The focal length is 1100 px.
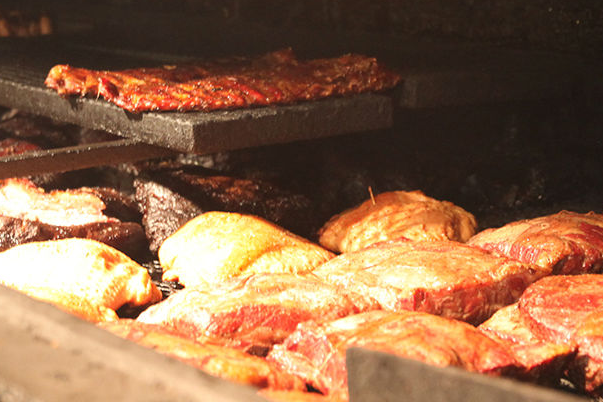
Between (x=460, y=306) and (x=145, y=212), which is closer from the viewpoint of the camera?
(x=460, y=306)

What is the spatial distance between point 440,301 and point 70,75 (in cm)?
174

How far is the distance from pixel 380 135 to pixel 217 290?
1.76 metres

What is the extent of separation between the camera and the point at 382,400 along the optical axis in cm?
140

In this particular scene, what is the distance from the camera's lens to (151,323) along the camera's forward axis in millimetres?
2879

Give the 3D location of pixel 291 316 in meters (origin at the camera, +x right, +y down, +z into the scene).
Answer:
(-0.03, 0.30, 2.86)

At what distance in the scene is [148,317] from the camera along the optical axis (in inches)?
116

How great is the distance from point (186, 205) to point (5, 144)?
109cm

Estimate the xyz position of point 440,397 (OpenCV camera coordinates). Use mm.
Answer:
(168, 238, 1322)

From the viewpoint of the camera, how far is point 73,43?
573 cm

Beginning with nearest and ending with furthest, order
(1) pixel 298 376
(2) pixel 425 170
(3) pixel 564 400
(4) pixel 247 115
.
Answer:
(3) pixel 564 400 < (1) pixel 298 376 < (4) pixel 247 115 < (2) pixel 425 170

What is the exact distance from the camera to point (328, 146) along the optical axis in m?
4.60

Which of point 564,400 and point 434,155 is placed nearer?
point 564,400

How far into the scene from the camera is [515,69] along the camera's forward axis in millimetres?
4205

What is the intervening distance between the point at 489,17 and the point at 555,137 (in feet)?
1.97

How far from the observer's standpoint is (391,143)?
456 centimetres

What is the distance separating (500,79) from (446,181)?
567 mm

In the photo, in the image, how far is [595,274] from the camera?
3.10m

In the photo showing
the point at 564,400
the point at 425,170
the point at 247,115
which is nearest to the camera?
the point at 564,400

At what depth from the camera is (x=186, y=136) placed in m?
3.53

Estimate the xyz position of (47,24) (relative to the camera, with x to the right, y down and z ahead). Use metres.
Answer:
(-1.51, -1.05, 6.64)

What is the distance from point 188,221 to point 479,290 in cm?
129
